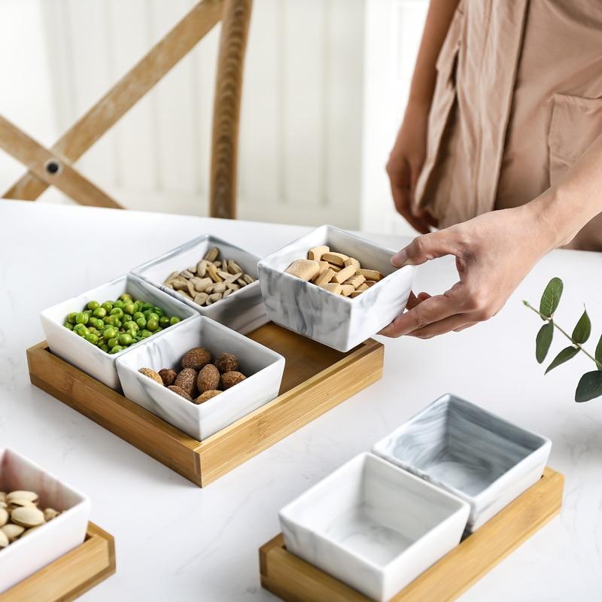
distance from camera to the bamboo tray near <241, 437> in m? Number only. 1.13
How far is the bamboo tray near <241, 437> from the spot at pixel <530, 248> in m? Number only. 0.29
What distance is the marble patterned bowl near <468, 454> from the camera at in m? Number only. 1.11
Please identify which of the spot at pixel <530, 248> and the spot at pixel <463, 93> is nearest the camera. spot at pixel <530, 248>
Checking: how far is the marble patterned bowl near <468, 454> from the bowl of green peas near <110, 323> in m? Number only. 0.32
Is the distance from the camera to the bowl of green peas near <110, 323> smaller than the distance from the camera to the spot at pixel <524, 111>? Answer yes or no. yes
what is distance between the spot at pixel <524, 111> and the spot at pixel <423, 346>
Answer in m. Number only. 0.29
